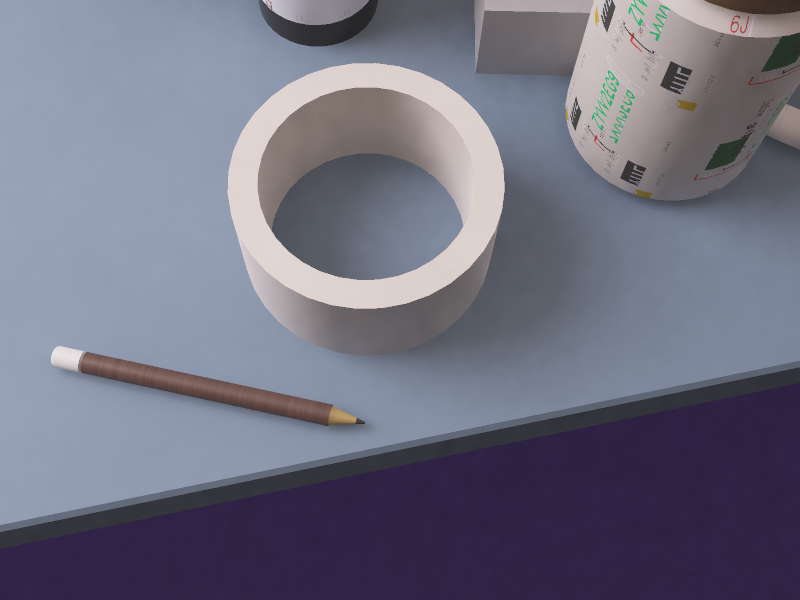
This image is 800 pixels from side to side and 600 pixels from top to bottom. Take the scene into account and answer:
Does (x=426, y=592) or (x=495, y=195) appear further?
(x=426, y=592)

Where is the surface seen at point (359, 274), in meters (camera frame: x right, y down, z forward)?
(-0.016, -0.010, 0.413)

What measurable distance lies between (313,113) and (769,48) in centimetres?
16.0

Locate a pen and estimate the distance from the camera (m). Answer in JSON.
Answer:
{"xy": [200, 387], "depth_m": 0.387}

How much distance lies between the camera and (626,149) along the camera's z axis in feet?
1.306

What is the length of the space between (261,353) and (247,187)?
65 mm

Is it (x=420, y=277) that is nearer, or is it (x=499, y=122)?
(x=420, y=277)

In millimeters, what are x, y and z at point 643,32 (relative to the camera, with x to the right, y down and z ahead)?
(78, -85, 343)

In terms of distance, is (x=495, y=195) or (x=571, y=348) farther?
(x=571, y=348)

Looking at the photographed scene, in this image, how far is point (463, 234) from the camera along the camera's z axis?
0.367m

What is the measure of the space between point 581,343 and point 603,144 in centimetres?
7.6

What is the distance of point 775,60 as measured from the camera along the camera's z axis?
335 millimetres

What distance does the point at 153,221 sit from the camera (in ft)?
1.379

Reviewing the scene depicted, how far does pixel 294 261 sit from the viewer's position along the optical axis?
1.189 ft

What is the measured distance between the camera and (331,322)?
14.66 inches

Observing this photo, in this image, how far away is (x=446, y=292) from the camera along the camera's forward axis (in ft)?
1.202

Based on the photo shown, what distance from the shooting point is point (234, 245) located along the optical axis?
0.417 metres

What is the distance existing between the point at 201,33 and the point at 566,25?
0.153 meters
